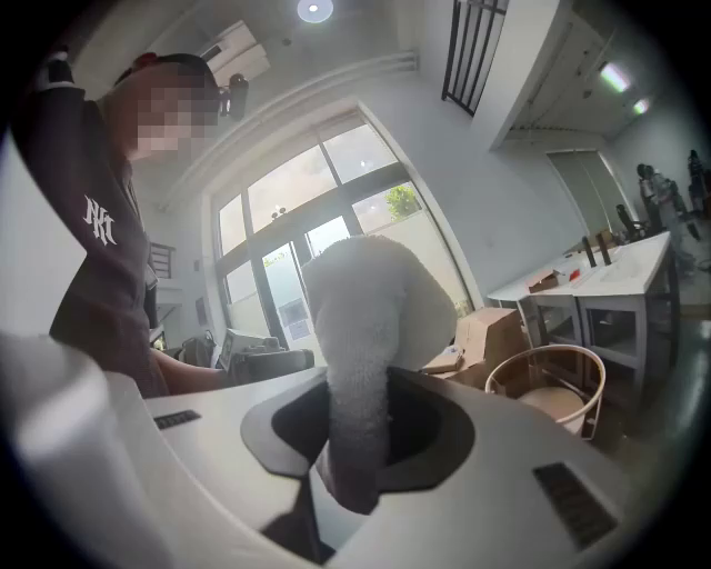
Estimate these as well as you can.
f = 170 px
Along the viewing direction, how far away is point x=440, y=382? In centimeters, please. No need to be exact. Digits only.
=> 7
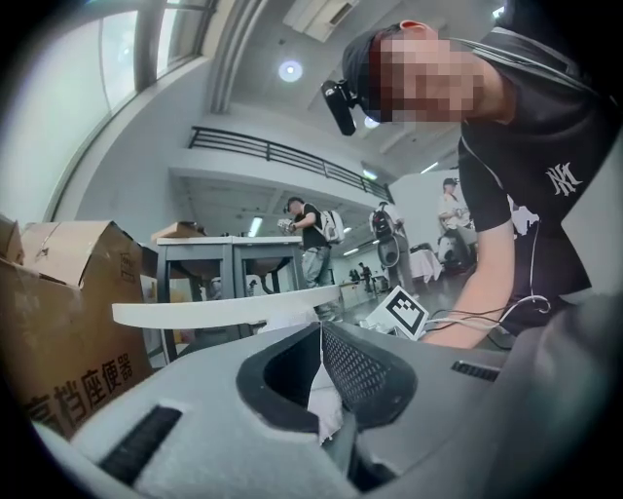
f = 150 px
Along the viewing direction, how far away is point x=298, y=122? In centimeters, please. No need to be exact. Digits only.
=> 358
